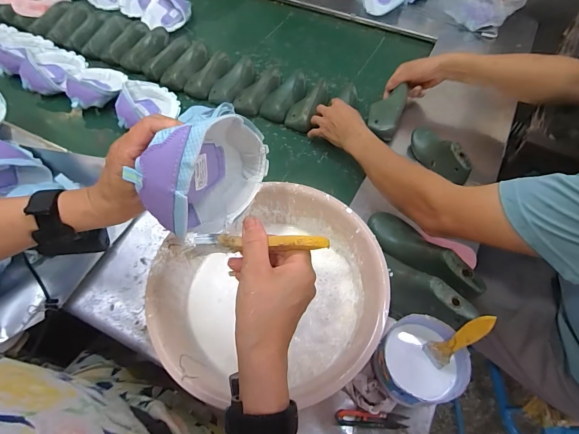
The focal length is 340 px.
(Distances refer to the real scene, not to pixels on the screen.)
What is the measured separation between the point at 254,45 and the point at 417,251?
79.5cm

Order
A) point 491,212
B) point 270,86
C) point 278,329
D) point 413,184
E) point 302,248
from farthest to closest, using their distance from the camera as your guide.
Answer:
point 270,86
point 413,184
point 491,212
point 302,248
point 278,329

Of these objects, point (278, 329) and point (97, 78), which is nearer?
point (278, 329)

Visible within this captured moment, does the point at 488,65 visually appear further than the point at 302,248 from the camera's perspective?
Yes

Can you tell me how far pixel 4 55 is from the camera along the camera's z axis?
899mm

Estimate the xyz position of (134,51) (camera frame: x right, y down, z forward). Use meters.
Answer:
(-0.412, -0.443, 0.930)

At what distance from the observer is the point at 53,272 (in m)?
0.579

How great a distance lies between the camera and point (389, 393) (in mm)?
446

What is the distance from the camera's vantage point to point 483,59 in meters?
0.694

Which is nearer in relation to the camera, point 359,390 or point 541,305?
point 359,390

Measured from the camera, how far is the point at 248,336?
27.1cm

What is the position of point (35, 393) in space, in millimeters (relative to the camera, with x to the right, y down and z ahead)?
(-193, 135, 262)

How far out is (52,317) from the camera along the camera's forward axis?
63.2 cm

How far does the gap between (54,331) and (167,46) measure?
73.0 centimetres

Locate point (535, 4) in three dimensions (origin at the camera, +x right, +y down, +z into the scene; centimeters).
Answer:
(74.5, -64.4, 100.7)

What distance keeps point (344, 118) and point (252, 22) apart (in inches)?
24.07

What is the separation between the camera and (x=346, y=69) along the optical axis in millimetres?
939

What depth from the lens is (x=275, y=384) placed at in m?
0.266

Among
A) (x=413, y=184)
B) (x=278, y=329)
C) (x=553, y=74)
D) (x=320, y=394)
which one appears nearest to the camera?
(x=278, y=329)

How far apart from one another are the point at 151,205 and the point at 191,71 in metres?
0.669

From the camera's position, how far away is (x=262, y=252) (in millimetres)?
309

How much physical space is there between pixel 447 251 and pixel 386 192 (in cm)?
13.0

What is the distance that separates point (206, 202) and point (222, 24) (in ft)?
2.988
